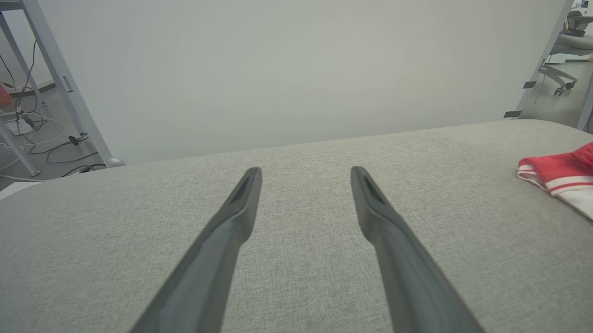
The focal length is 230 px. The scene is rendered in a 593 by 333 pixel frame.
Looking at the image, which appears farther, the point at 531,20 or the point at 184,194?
the point at 531,20

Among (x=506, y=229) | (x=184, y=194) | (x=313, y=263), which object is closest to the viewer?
(x=313, y=263)

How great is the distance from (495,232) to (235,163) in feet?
1.016

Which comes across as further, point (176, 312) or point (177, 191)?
point (177, 191)

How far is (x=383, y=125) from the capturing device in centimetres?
63.3

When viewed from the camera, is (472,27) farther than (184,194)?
Yes

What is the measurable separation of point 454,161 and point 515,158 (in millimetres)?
102

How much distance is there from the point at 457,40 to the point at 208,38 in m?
0.581

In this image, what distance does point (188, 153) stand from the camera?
1.967ft

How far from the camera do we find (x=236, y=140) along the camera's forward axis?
1.963ft

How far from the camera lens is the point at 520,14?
0.519m

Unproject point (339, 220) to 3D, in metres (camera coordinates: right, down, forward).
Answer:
(0.044, 0.062, 0.225)

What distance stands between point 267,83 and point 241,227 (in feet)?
1.624

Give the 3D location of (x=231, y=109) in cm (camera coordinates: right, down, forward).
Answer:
(-15.7, -12.1, 55.0)

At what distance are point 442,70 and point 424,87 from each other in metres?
0.058

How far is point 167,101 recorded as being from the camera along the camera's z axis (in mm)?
519

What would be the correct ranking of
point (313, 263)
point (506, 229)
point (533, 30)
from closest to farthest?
point (313, 263) → point (506, 229) → point (533, 30)

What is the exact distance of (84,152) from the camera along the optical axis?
113.8 cm

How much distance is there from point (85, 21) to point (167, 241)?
493 millimetres

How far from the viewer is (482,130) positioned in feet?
1.408

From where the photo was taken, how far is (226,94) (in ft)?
1.733

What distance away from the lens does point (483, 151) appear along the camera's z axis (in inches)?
13.40

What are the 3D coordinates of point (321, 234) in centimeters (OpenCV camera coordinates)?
(2.4, 7.2, 21.2)
